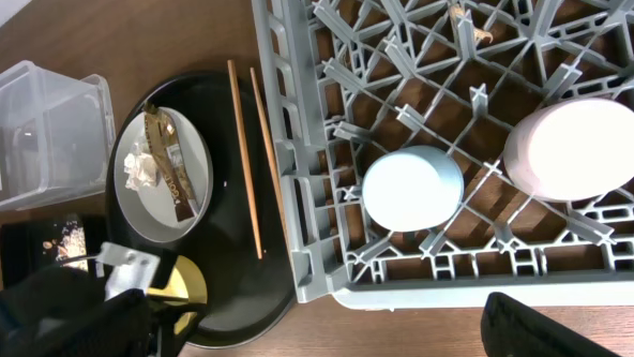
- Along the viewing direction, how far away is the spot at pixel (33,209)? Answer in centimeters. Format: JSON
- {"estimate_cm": 65.4}
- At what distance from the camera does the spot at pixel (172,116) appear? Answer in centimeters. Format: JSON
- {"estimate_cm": 46.8}
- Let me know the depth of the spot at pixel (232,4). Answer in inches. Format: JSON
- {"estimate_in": 17.7}
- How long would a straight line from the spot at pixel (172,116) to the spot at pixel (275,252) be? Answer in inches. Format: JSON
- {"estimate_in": 9.1}
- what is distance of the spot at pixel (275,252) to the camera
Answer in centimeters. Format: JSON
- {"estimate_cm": 42.2}
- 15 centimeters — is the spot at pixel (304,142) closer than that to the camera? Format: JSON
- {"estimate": false}
